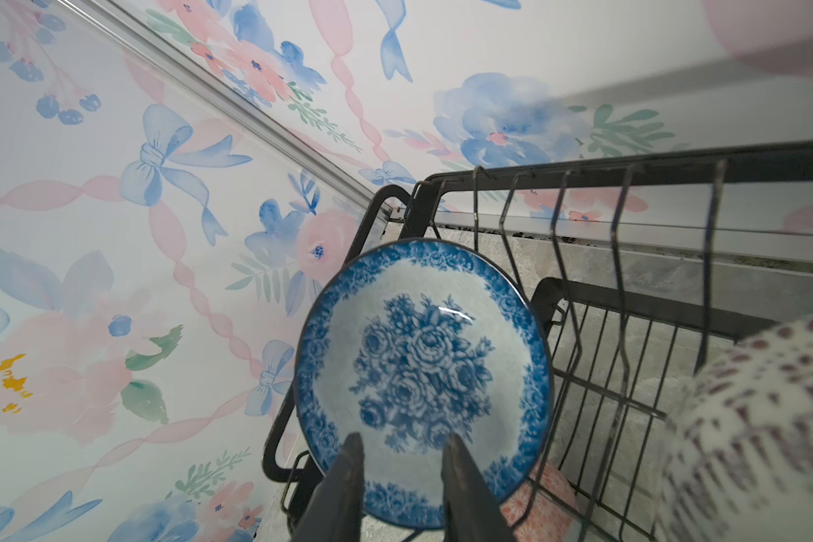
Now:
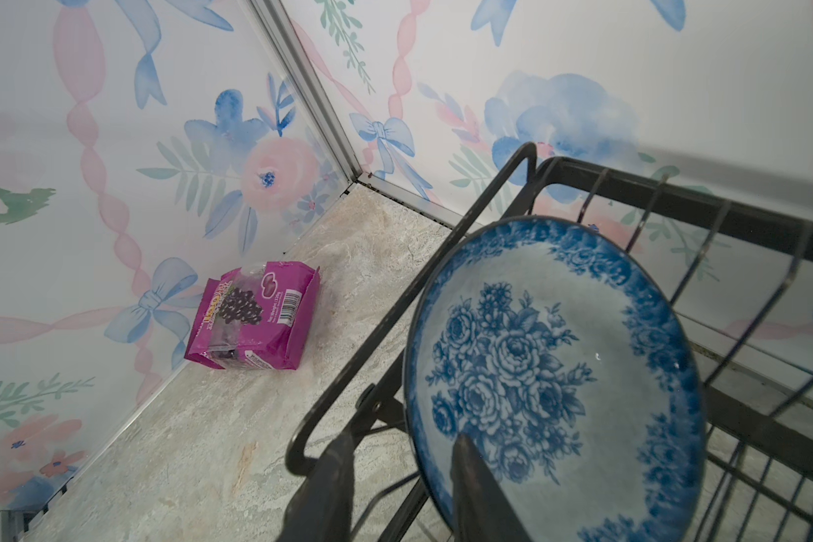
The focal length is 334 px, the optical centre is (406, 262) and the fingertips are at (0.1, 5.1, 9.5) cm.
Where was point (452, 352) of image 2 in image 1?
[374, 361]
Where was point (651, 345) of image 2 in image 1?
[509, 309]
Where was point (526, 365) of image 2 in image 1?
[442, 352]
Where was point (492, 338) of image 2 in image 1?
[409, 339]
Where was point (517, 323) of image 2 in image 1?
[426, 321]
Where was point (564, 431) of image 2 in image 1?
[479, 398]
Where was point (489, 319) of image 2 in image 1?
[401, 325]
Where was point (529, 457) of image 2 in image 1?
[451, 426]
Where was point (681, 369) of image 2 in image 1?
[529, 324]
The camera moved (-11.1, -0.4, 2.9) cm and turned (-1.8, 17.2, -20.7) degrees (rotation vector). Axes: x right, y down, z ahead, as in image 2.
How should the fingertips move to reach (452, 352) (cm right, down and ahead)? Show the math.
Same point in image 1: (374, 361)
Lens distortion: small
Corrected for the turn = (374, 361) rotated by (1.8, -17.2, 20.7) degrees = (234, 320)
Parallax in x = 234 - 452 = -218 px
Pixels from centre = 234 - 406 = -172 px
Depth = (focal length · move right - pixels from centre · move ahead) / parallax = (334 · (-11.1) - (-172) · 2.9) / (-218) = (-3707.4 - (-498.8)) / (-218) = -3208.6 / (-218) = 14.7 cm
Right of the camera ≈ 2.0 cm
Down from the camera ≈ 3.7 cm
From the fingertips = (right, down, depth) - fingertips = (2.0, 3.7, 14.7) - (0.1, 5.1, 9.5) = (1.9, -1.4, 5.2) cm
Is that point where the fingertips would close? no
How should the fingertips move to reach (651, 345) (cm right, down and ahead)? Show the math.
Same point in image 1: (509, 309)
Lens distortion: small
Corrected for the turn = (509, 309) rotated by (1.8, -17.2, 20.7) degrees = (387, 311)
Parallax in x = 387 - 651 = -264 px
Pixels from centre = 387 - 406 = -19 px
Depth = (focal length · move right - pixels from centre · move ahead) / parallax = (334 · (-11.1) - (-19) · 2.9) / (-264) = (-3707.4 - (-55.1)) / (-264) = -3652.3 / (-264) = 13.8 cm
Right of the camera ≈ 10.2 cm
Down from the camera ≈ 3.2 cm
From the fingertips = (right, down, depth) - fingertips = (10.2, 3.2, 13.8) - (0.1, 5.1, 9.5) = (10.1, -1.9, 4.3) cm
Is that point where the fingertips would close? no
